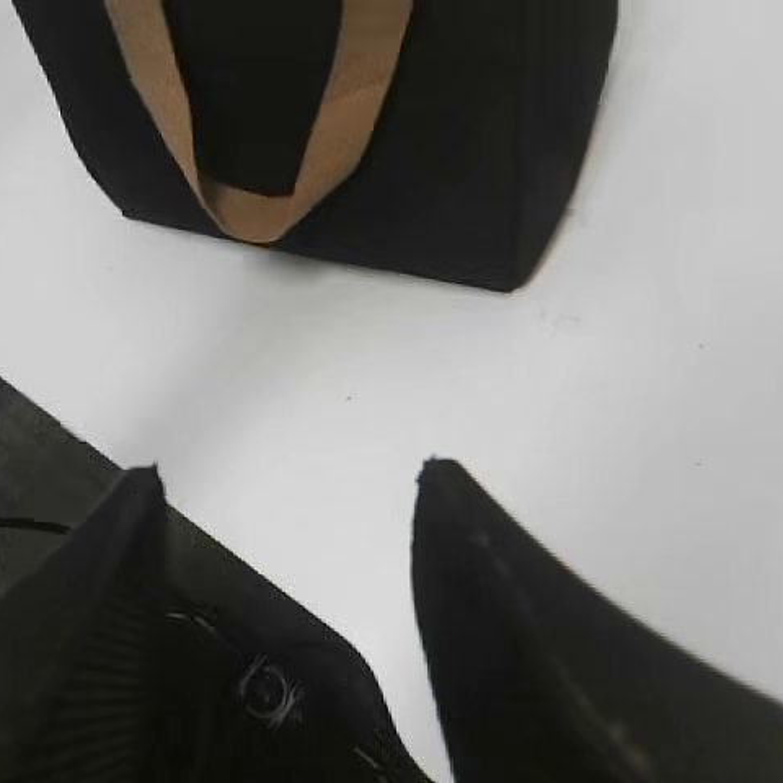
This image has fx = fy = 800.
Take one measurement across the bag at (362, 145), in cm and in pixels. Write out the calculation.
Actual span ≈ 26.9 cm
Edges: (75, 145), (586, 145)
Span in the image = 586 - 75 = 511 px
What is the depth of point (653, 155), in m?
0.41
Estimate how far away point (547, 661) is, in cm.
7.1
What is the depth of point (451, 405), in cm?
38.8
